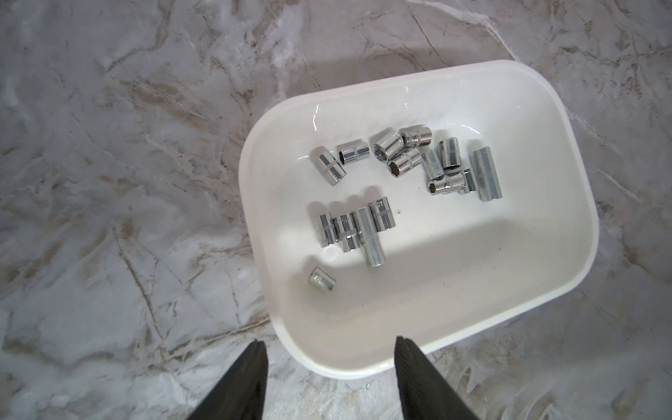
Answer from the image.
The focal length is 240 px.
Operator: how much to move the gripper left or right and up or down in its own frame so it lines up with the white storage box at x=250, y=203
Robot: left 47 mm and up 34 mm
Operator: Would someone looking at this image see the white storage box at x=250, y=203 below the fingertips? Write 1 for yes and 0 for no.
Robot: 0
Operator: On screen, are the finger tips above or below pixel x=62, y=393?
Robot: above
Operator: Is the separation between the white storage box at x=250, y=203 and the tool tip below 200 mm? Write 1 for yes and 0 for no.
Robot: 1
